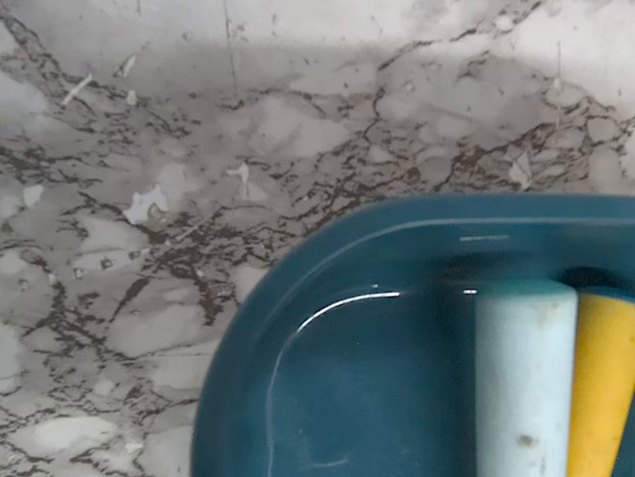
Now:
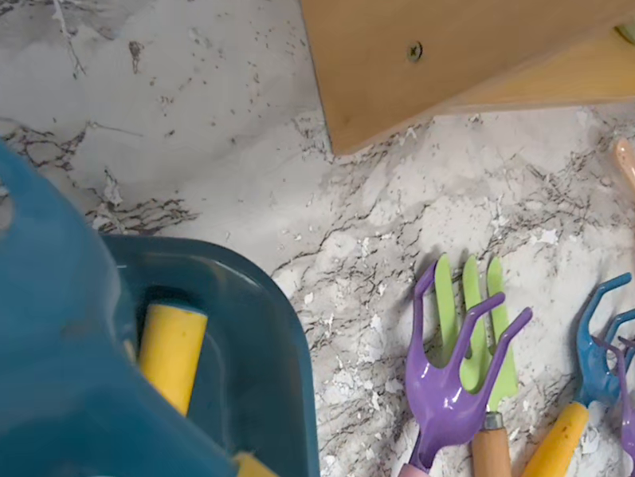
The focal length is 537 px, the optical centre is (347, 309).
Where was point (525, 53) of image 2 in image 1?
out of view
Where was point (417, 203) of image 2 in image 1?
out of view
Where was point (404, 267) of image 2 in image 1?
out of view
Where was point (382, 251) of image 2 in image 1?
out of view
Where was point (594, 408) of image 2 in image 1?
out of view
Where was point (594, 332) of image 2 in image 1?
out of view
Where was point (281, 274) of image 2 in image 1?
out of view
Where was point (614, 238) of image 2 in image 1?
out of view
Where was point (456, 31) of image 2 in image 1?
out of view
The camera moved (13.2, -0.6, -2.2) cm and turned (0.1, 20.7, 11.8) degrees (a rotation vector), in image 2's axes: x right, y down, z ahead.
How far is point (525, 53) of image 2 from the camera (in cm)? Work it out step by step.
In image 1: out of view, so can't triangulate
Depth by eye ≈ 20.9 cm
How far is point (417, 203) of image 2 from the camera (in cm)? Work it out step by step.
In image 1: out of view, so can't triangulate
Depth by eye ≈ 33.9 cm
